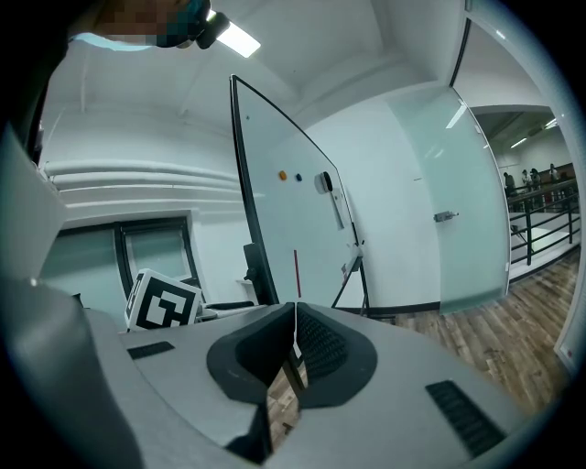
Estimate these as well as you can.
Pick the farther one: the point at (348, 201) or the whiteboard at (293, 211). That would be the point at (348, 201).
